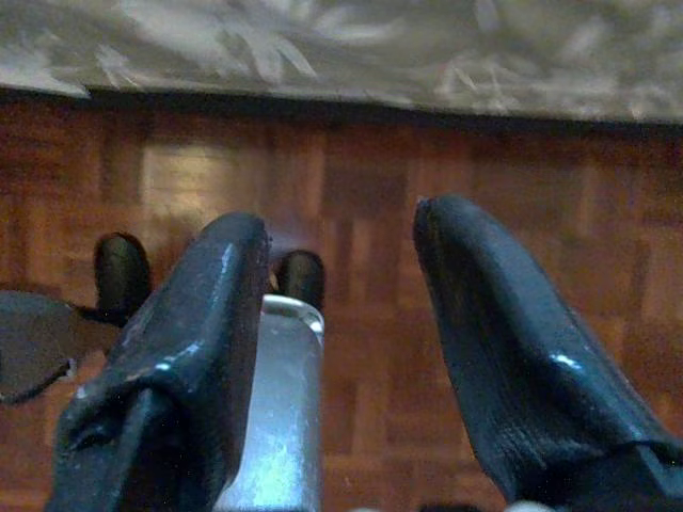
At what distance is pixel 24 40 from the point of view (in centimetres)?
40.4

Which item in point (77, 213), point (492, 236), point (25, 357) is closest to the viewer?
point (492, 236)

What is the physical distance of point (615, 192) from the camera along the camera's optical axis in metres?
0.697

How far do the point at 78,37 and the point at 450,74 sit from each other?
37.2cm

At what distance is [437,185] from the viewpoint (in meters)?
0.670

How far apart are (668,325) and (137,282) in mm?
880

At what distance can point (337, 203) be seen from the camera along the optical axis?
0.668 m

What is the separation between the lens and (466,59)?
1.426 feet

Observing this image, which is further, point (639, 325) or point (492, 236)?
point (639, 325)

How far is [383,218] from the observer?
0.674 meters

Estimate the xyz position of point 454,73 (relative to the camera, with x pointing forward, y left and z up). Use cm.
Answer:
(46.1, -12.6, 19.3)

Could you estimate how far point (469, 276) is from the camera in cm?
7.3

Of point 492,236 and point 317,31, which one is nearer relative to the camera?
point 492,236

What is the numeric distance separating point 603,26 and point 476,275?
43.4 cm

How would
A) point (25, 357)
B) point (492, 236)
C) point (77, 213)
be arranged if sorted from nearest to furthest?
1. point (492, 236)
2. point (25, 357)
3. point (77, 213)

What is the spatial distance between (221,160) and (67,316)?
311 millimetres

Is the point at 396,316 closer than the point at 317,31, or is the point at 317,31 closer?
the point at 317,31

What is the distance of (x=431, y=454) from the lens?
731mm

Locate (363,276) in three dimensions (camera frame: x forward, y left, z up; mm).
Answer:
(689, -41, -43)

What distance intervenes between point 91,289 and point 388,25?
583 millimetres

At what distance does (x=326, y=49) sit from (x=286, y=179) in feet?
0.871

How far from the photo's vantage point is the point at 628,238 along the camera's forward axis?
70.9cm

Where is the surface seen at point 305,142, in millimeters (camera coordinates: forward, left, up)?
(653, 49, 165)
